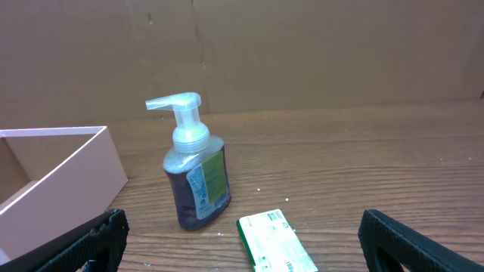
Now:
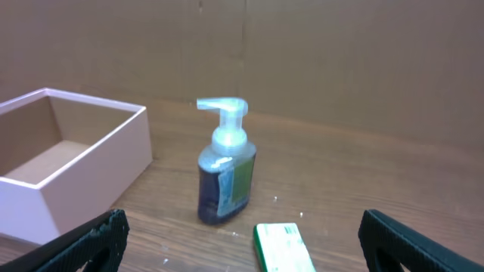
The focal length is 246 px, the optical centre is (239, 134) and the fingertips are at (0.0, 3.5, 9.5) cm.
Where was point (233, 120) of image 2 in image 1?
[189, 114]
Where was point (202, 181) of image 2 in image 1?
[173, 185]
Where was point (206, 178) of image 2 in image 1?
[176, 181]
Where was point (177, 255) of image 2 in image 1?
[160, 270]
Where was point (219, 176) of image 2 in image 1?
[188, 175]
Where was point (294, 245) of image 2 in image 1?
[280, 230]
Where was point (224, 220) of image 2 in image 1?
[207, 223]
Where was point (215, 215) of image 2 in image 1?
[195, 220]
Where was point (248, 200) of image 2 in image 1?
[230, 198]
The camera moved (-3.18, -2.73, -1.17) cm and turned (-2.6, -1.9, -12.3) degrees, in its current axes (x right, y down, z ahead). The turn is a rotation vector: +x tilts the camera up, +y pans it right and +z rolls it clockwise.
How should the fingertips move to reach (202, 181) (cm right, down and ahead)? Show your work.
In image 1: (173, 185)
Lens distortion: small
Without the rotation = (173, 185) rotated by (2.6, 1.9, 12.3) degrees = (174, 159)
Disparity in x = 174 - 202 = -28 px
Pixels from centre = 174 - 239 = -65 px
Depth = (focal length * move right - pixels from centre * move ahead) / disparity = (246 * (-3.18) - (-65) * (-1.17)) / (-28) = (-782.28 - 76.05) / (-28) = -858.33 / (-28) = 30.7 cm
Right of the camera = (x - centre x) * depth / focal length = (202 - 239) * 30.7 / 246 = -4.6 cm
Down from the camera = (y - centre y) * depth / focal length = (181 - 134) * 30.7 / 246 = 5.9 cm
Offset = (right, down, depth) - fingertips = (-4.6, 5.9, 30.7) - (0.0, 3.5, 9.5) = (-4.6, 2.4, 21.2) cm
Would closing now pinch that exact spot? no
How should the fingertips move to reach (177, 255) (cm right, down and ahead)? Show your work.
In image 1: (160, 270)
Lens distortion: small
Without the rotation = (160, 270) rotated by (2.6, 1.9, 12.3) degrees = (145, 236)
Disparity in x = 145 - 177 = -32 px
Pixels from centre = 145 - 239 = -94 px
Depth = (focal length * move right - pixels from centre * move ahead) / disparity = (246 * (-3.18) - (-94) * (-1.17)) / (-32) = (-782.28 - 109.98) / (-32) = -892.26 / (-32) = 27.9 cm
Right of the camera = (x - centre x) * depth / focal length = (177 - 239) * 27.9 / 246 = -7.0 cm
Down from the camera = (y - centre y) * depth / focal length = (255 - 134) * 27.9 / 246 = 13.7 cm
Offset = (right, down, depth) - fingertips = (-7.0, 13.7, 27.9) - (0.0, 3.5, 9.5) = (-7.0, 10.2, 18.4) cm
Would closing now pinch that exact spot? no
